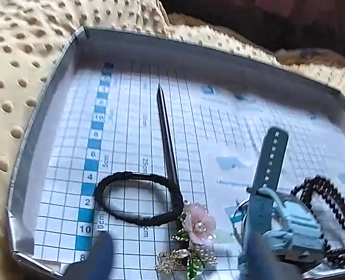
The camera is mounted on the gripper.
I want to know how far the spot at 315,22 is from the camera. Approx. 96.9 centimetres.
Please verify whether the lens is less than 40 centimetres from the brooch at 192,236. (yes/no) Yes.
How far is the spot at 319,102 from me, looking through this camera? Approx. 35.4 centimetres.
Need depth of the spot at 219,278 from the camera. Approx. 16.0 centimetres.
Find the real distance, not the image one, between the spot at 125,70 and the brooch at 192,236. Approx. 18.9 centimetres.
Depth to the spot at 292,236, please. Approx. 13.3 centimetres.
